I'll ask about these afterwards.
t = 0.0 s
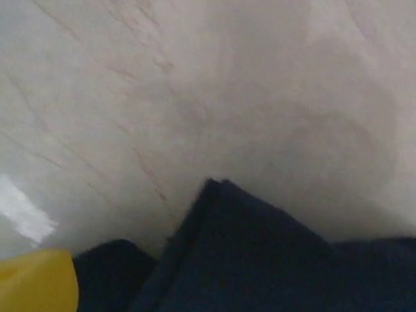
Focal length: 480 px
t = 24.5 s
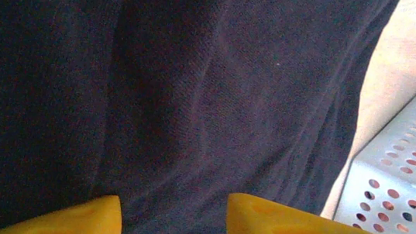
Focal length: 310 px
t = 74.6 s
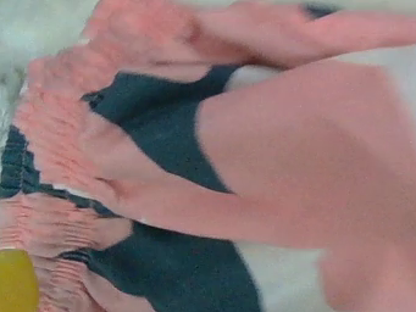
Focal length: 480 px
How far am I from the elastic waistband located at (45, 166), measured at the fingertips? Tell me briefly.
My estimate: 9.0 cm.
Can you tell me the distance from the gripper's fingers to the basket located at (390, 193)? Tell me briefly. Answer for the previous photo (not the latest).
Around 25.9 cm, I'd say.
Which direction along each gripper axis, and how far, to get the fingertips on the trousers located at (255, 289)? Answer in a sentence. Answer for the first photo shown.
I'd say 0.6 cm to the left, 4.9 cm down and 4.0 cm forward.
